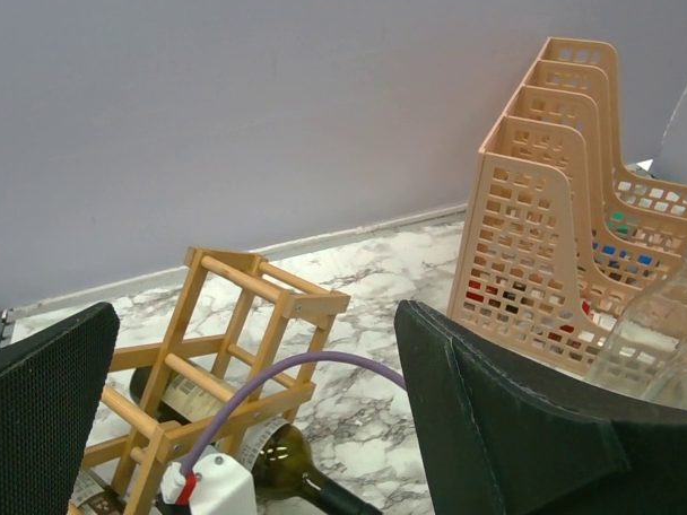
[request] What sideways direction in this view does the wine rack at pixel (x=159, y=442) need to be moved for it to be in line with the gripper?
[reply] Right.
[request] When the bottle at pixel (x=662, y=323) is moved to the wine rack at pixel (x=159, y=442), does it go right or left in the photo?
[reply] Left.
